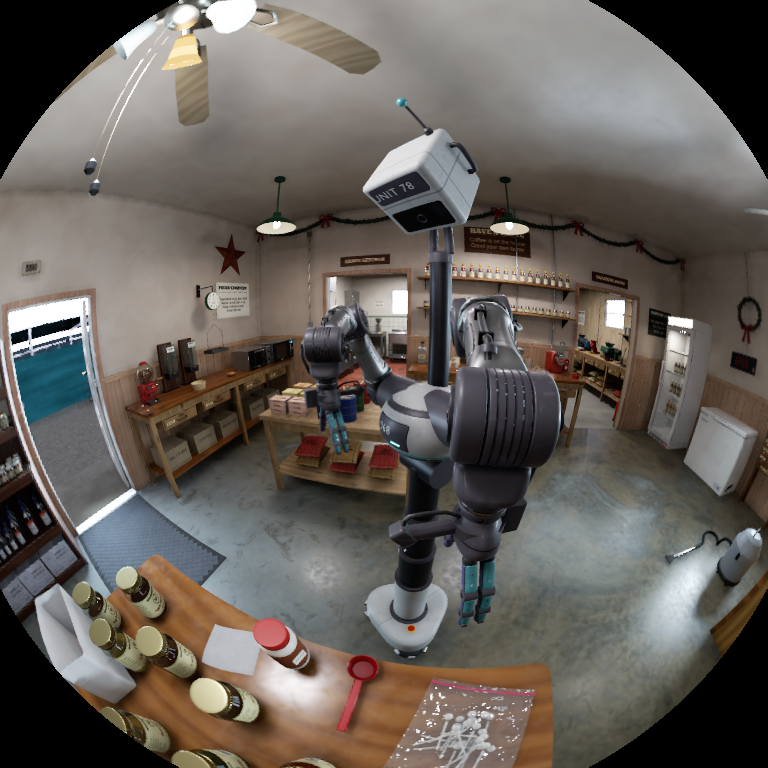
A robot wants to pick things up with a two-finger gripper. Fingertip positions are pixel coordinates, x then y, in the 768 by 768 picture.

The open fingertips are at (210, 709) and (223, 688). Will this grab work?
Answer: No

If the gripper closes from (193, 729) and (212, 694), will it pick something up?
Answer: No

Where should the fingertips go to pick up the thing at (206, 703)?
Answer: [[214, 720], [222, 678]]

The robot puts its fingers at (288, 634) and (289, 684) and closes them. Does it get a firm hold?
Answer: No

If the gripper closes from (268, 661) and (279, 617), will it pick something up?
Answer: Yes

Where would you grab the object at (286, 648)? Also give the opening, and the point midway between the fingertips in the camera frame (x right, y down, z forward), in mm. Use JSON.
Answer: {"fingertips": [[259, 653], [296, 627]], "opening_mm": 79, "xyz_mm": [-159, 385, 233]}

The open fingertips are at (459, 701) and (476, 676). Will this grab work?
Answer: Yes

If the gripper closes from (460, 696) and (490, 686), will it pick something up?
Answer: No

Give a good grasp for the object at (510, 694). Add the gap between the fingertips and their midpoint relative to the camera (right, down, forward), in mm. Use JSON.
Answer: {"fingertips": [[471, 704], [479, 678]], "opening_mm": 55, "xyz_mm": [152, 509, 191]}

